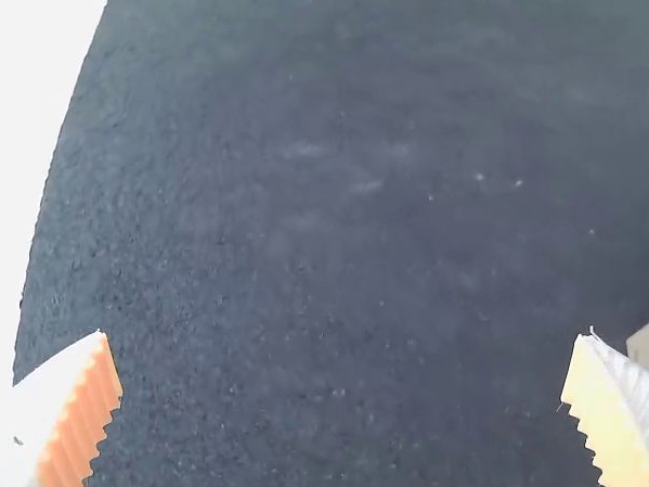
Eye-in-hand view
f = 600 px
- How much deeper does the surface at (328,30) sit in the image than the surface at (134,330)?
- About 10cm
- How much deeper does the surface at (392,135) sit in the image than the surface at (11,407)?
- About 28cm
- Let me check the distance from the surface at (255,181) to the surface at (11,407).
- About 27cm
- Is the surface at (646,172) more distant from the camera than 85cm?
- No
